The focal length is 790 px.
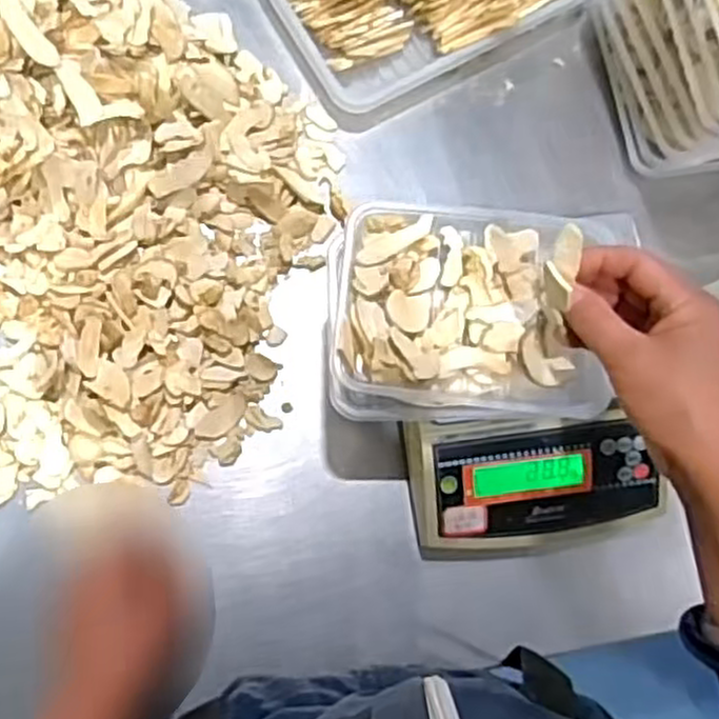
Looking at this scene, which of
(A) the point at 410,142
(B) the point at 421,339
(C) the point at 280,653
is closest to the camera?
(B) the point at 421,339

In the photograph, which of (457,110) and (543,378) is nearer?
(543,378)

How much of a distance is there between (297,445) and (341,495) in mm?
53

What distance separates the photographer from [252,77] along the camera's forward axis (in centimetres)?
67.9

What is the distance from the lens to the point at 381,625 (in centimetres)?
63.4

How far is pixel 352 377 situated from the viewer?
528mm

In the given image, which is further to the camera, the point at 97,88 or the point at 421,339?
the point at 97,88

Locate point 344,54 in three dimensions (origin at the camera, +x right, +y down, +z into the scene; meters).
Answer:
(-0.017, -0.269, 0.693)

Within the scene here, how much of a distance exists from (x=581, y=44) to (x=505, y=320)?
13.43 inches

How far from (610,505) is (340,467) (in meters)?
0.20

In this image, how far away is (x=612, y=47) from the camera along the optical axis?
0.71 m

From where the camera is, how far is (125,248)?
2.094 ft

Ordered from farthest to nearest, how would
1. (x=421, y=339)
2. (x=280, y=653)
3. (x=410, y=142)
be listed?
(x=410, y=142)
(x=280, y=653)
(x=421, y=339)

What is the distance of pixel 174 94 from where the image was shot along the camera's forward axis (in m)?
0.64

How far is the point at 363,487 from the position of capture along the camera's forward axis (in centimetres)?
64.3

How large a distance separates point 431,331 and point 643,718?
1.173 ft

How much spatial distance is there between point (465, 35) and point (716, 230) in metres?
0.28

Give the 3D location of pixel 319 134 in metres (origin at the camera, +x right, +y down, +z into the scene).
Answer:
(-0.039, -0.198, 0.690)

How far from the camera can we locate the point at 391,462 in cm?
64.9

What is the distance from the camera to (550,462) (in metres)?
0.61

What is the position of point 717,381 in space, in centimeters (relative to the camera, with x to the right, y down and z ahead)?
(17.6, 1.1, 42.3)

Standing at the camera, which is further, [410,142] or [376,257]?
[410,142]

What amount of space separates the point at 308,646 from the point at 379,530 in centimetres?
10.6
